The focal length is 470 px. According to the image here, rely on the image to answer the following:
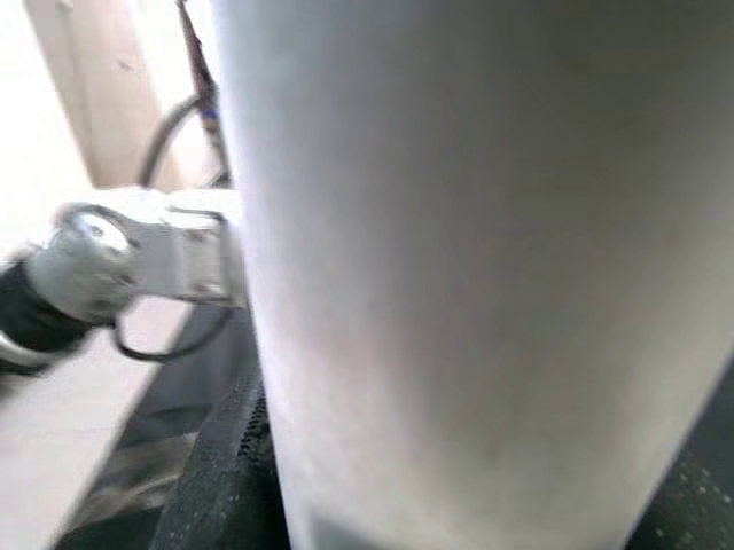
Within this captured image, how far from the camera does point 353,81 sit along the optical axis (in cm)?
4.3

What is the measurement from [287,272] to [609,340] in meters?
0.037

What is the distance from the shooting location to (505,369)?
0.051 m

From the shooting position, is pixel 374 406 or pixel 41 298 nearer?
pixel 374 406

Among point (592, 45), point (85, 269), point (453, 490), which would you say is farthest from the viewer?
point (85, 269)

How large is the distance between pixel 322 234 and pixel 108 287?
0.739 feet

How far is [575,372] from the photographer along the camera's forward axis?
2.00 inches

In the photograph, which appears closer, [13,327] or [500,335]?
[500,335]

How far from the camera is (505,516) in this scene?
6.0 centimetres

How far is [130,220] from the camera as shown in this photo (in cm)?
23.1

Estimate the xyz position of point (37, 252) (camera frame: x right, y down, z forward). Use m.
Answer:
(-0.169, -0.009, 0.235)

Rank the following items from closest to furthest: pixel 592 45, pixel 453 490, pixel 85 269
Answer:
pixel 592 45 < pixel 453 490 < pixel 85 269

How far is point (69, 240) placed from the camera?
0.227 metres

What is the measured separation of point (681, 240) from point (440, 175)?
0.025 metres

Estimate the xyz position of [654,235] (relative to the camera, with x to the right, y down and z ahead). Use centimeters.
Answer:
(2.8, -0.3, 4.5)

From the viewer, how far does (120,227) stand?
9.09 inches

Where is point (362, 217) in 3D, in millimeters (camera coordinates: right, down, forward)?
(-1, -6, 48)

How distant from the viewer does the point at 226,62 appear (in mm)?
49

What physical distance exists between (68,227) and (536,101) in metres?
0.250

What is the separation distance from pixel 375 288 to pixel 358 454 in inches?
0.95

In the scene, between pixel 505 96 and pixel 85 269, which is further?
pixel 85 269

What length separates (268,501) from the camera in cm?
6.6
